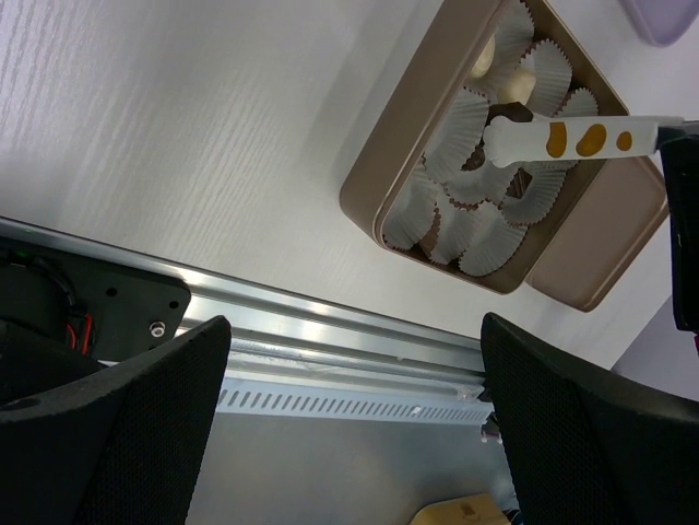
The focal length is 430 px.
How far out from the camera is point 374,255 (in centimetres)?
37.2

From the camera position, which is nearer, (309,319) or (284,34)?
(284,34)

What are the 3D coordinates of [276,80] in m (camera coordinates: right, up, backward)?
(-0.049, 0.114, -0.265)

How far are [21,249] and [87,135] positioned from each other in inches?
2.97

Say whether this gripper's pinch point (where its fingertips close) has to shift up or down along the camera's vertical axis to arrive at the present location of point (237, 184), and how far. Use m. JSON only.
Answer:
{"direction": "up", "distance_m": 0.072}

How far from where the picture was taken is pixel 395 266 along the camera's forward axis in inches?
15.37

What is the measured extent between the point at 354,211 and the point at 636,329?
2.139 ft

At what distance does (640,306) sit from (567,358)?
71.8 centimetres

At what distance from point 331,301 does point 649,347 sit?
694 millimetres

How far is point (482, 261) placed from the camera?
1.326ft

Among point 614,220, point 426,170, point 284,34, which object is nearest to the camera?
point 284,34

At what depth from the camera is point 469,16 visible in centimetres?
26.4

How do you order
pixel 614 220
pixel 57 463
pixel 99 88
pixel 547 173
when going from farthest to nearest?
pixel 614 220, pixel 547 173, pixel 99 88, pixel 57 463

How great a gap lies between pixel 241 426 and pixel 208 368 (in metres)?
0.303

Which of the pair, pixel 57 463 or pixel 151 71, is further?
pixel 151 71

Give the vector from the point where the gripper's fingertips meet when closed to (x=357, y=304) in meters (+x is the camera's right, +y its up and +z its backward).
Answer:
(0.004, -0.018, -0.243)

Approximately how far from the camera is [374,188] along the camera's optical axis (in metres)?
0.292

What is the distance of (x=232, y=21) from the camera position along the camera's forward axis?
23.8 centimetres

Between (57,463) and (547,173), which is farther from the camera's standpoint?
(547,173)

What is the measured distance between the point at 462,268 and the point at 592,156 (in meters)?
0.186

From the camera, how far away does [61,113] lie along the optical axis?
0.223 metres

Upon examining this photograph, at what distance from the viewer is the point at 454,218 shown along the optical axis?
13.96 inches

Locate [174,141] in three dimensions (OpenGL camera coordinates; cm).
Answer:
(-10.8, 7.3, -25.5)

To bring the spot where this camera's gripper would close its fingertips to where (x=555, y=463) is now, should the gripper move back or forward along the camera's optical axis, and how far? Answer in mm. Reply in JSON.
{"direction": "back", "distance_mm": 60}

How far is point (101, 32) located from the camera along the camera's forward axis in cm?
21.4

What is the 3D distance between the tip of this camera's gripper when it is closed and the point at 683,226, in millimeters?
150

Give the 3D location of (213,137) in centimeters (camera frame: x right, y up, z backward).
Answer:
(-8.8, 7.9, -26.4)
